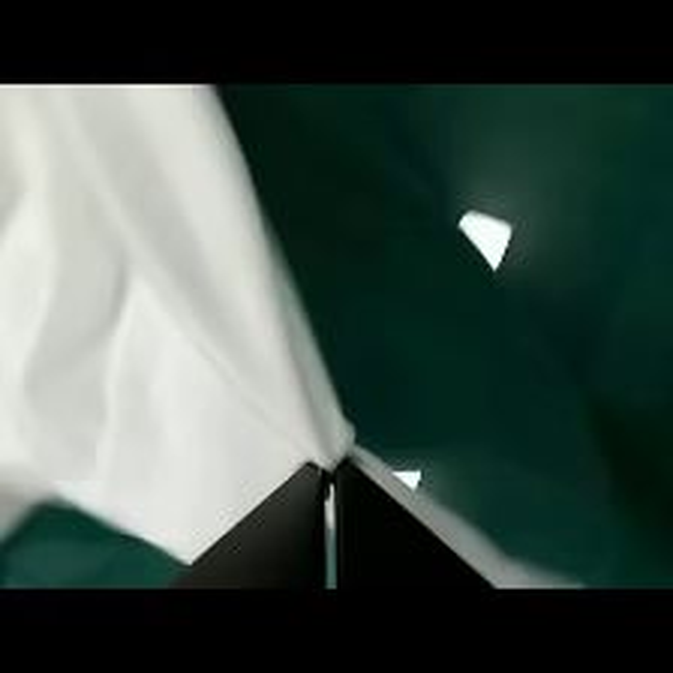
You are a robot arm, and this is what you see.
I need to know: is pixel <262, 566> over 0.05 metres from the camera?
yep

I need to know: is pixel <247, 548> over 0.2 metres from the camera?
nope

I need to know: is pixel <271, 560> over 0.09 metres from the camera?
yep

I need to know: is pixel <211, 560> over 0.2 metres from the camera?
nope

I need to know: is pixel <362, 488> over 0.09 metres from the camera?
yep

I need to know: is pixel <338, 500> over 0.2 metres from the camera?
nope

